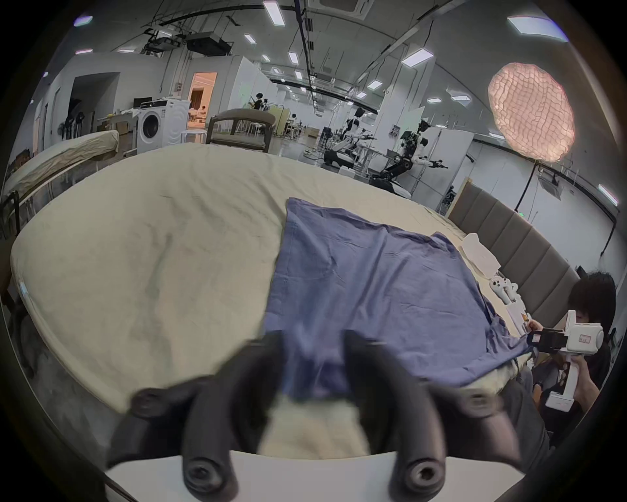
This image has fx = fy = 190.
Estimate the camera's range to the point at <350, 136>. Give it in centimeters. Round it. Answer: Approximately 349 centimeters.
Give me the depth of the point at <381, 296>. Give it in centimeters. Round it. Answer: Approximately 29 centimeters.
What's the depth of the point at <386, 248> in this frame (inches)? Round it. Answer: Approximately 17 inches.
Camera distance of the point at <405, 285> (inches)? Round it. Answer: Approximately 13 inches.
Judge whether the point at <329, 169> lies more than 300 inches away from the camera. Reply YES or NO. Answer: NO.
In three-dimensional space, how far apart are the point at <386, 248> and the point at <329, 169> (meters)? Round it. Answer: Approximately 3.67 meters.
